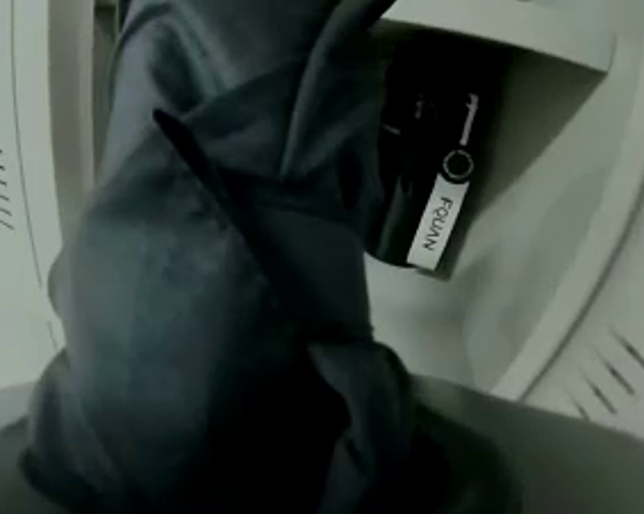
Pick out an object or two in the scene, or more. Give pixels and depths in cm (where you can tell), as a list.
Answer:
- thin metal shelf (492, 26): 13.0 cm
- white tag (435, 226): 29.5 cm
- folded dark-grey fabric umbrella (221, 255)

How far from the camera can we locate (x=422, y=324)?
0.973 ft

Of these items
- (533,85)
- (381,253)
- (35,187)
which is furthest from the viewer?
(381,253)

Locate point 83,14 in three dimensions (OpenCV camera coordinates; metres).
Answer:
(-0.115, -0.117, 0.115)

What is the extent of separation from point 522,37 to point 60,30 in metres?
0.221

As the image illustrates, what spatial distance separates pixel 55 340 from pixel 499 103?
37.5cm

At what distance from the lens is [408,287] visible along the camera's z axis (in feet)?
1.109

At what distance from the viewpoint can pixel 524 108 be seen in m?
0.206

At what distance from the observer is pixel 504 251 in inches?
8.93

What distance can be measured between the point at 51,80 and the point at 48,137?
0.030m

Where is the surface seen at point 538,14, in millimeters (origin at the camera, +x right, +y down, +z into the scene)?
(104, -101, 124)

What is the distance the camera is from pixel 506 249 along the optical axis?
224 millimetres

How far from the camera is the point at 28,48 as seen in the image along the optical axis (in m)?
0.110

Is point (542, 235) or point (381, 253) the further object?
point (381, 253)

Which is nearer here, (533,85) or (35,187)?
(35,187)

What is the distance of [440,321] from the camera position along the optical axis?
0.294 metres

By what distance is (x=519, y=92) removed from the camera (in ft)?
0.695

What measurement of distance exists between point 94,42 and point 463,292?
0.312m
